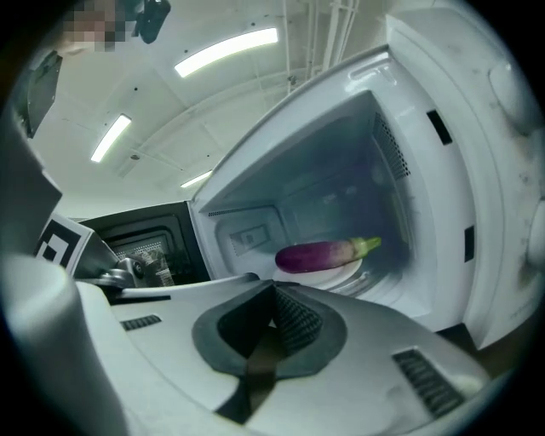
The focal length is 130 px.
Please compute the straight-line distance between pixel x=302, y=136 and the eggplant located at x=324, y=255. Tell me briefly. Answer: The Euclidean distance from pixel x=302, y=136 to the eggplant located at x=324, y=255 measures 15.3 cm.
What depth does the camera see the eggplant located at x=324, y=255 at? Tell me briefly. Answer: The depth of the eggplant located at x=324, y=255 is 17.4 cm.
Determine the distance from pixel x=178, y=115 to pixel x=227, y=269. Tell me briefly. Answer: In the real scene, pixel x=178, y=115 and pixel x=227, y=269 are separated by 321.5 cm, point to point.
